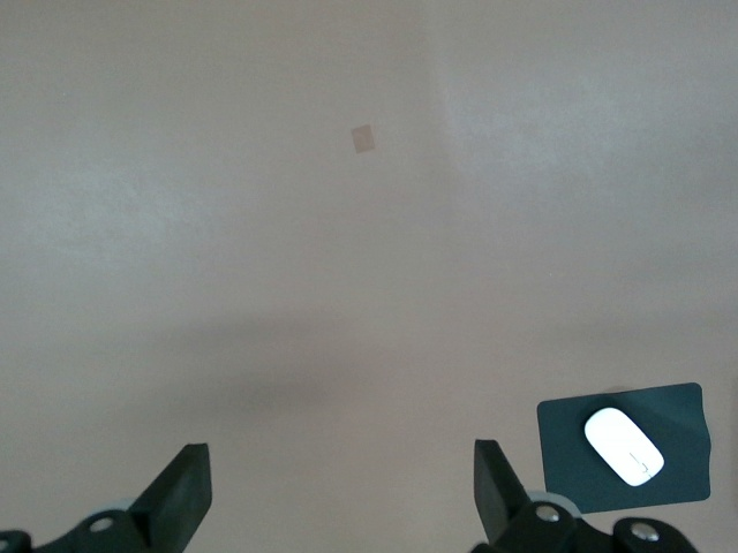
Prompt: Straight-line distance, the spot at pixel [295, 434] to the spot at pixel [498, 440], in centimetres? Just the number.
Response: 26.3

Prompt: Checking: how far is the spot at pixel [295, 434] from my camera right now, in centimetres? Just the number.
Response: 58.3

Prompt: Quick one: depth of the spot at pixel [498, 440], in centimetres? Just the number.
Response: 57.2

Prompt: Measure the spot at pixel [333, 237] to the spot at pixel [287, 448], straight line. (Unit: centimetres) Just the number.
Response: 28.3

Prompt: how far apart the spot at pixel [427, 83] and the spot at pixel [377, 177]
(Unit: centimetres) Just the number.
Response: 12.4

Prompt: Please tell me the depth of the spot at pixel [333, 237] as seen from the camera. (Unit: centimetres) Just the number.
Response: 55.1

